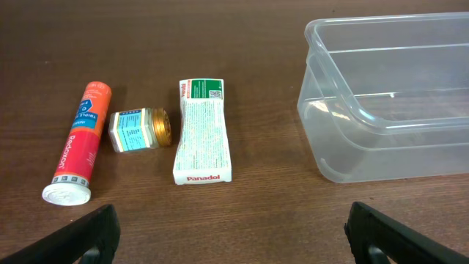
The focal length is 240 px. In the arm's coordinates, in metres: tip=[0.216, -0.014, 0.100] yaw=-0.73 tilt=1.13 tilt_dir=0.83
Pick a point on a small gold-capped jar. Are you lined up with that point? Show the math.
Small gold-capped jar: pixel (139, 130)
Where the gripper would land, going straight down: below the picture
Error right in the picture ≈ -0.088 m
Error up in the picture ≈ 0.105 m
Picture right, in the arm's axes = (cos(yaw), sin(yaw)) = (cos(-0.73), sin(-0.73)) = (0.745, -0.667)
Picture up, in the arm's axes = (-sin(yaw), cos(yaw)) = (0.667, 0.745)
Move = error right · picture right + error up · picture up = -0.088 · (0.745, -0.667) + 0.105 · (0.667, 0.745) = (0.004, 0.137) m
Goal = tip + move = (0.216, -0.014) + (0.004, 0.137) = (0.220, 0.123) m
Length of the move = √(0.004² + 0.137²) = 0.137 m
Lined up (within 0.02 m)? 0.137 ≥ 0.02, so no
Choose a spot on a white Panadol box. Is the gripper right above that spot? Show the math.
White Panadol box: pixel (203, 130)
Where the gripper would land, going straight down: below the picture
Error right in the picture ≈ -0.029 m
Error up in the picture ≈ 0.111 m
Picture right, in the arm's axes = (cos(yaw), sin(yaw)) = (cos(-0.73), sin(-0.73)) = (0.745, -0.667)
Picture up, in the arm's axes = (-sin(yaw), cos(yaw)) = (0.667, 0.745)
Move = error right · picture right + error up · picture up = -0.029 · (0.745, -0.667) + 0.111 · (0.667, 0.745) = (0.052, 0.102) m
Goal = tip + move = (0.216, -0.014) + (0.052, 0.102) = (0.268, 0.088) m
Length of the move = √(0.052² + 0.102²) = 0.114 m
Lined up (within 0.02 m)? 0.114 ≥ 0.02, so no
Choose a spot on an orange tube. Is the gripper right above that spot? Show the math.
Orange tube: pixel (77, 143)
Where the gripper would land, going straight down: below the picture
Error right in the picture ≈ -0.144 m
Error up in the picture ≈ 0.094 m
Picture right, in the arm's axes = (cos(yaw), sin(yaw)) = (cos(-0.73), sin(-0.73)) = (0.745, -0.667)
Picture up, in the arm's axes = (-sin(yaw), cos(yaw)) = (0.667, 0.745)
Move = error right · picture right + error up · picture up = -0.144 · (0.745, -0.667) + 0.094 · (0.667, 0.745) = (-0.045, 0.166) m
Goal = tip + move = (0.216, -0.014) + (-0.045, 0.166) = (0.171, 0.152) m
Length of the move = √((-0.045)² + 0.166²) = 0.172 m
Lined up (within 0.02 m)? 0.172 ≥ 0.02, so no
